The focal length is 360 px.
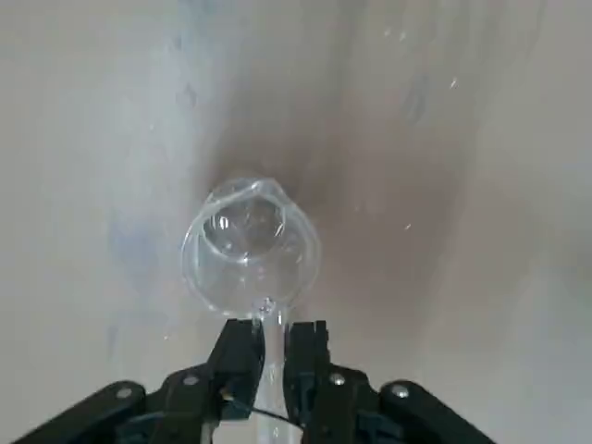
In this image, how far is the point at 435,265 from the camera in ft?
1.124

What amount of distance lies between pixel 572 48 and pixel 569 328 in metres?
0.291

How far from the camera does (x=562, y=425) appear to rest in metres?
0.433

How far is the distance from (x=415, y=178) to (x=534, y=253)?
0.161 m

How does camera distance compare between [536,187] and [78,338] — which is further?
[536,187]

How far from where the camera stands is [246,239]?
0.978 feet

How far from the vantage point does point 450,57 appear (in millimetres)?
297

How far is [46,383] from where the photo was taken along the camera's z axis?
298 mm

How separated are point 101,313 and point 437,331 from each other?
1.026ft

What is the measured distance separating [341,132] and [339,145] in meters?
0.011

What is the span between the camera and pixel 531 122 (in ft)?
1.071

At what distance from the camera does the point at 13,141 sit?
252 millimetres

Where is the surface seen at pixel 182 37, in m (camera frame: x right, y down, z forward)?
(-0.084, -0.136, 0.256)

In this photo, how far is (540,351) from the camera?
1.303 feet

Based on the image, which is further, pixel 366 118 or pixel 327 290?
pixel 327 290

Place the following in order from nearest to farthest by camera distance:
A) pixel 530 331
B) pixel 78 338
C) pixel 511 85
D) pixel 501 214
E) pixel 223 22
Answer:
pixel 223 22 → pixel 78 338 → pixel 511 85 → pixel 501 214 → pixel 530 331

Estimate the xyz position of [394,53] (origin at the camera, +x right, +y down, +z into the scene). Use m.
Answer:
(0.077, -0.140, 0.287)

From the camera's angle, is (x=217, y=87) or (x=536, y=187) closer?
(x=217, y=87)

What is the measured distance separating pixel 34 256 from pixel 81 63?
0.149 meters

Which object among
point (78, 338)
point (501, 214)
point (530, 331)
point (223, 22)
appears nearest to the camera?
point (223, 22)

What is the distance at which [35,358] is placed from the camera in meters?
0.291

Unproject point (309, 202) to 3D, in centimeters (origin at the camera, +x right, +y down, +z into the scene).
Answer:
(0.9, -2.0, 30.4)

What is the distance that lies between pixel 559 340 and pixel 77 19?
542 millimetres
